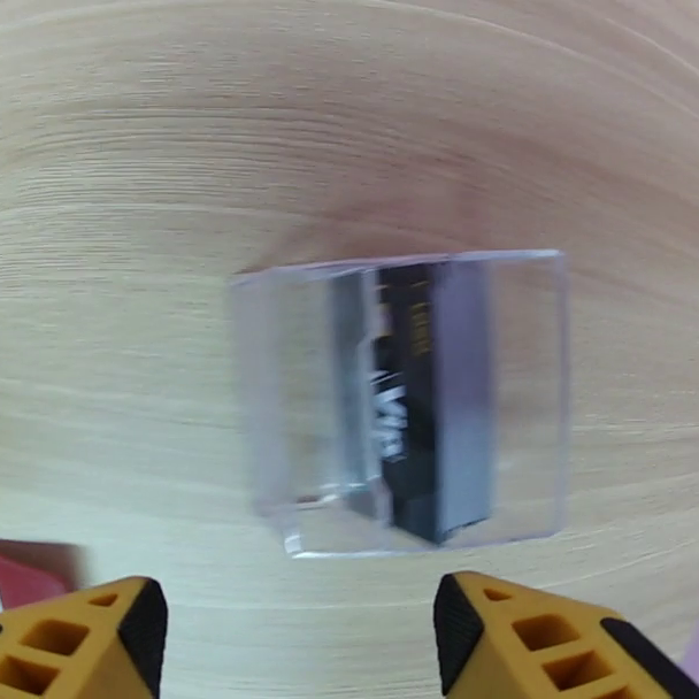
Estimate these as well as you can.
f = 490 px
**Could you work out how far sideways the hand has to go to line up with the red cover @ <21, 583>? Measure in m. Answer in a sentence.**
The lateral move that lines the hand up with the red cover @ <21, 583> is 0.153 metres to the left.

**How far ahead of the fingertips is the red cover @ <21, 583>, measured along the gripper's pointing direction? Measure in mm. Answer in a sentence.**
For the fingertips to be even with the red cover @ <21, 583>, the arm must advance 75 millimetres.

